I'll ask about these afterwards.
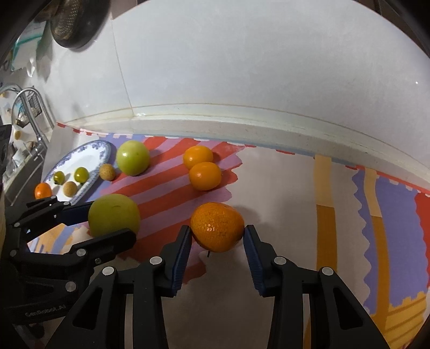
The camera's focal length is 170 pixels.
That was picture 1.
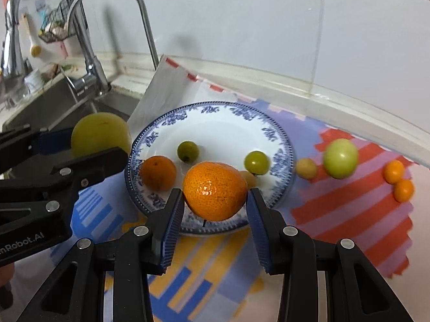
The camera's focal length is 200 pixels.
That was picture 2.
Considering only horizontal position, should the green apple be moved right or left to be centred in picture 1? right
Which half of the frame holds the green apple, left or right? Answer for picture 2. right
